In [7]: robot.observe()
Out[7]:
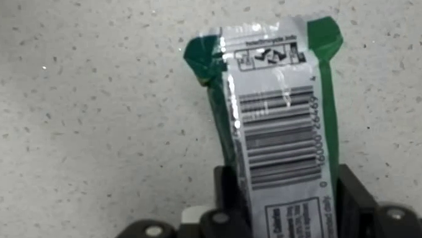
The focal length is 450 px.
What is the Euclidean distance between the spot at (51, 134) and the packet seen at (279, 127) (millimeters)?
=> roughly 156 millimetres
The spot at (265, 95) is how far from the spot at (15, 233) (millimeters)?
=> It comes to 201 millimetres.
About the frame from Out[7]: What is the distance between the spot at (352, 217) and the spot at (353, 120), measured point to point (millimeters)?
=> roughly 110 millimetres
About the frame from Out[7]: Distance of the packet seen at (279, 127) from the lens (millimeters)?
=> About 150 millimetres from the camera.
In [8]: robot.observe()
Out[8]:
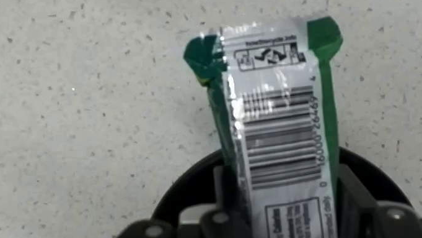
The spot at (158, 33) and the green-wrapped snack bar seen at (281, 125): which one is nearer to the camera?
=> The green-wrapped snack bar seen at (281, 125) sits closer.
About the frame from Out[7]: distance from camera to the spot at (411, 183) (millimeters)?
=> Close to 249 millimetres.
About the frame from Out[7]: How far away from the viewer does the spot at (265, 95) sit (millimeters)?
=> Its depth is about 150 millimetres.
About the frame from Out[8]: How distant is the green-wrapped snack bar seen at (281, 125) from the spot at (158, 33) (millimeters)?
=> My estimate is 113 millimetres.
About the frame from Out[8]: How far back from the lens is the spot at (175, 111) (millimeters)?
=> That's 244 millimetres.
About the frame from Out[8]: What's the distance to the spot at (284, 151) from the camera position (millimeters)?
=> Around 147 millimetres.
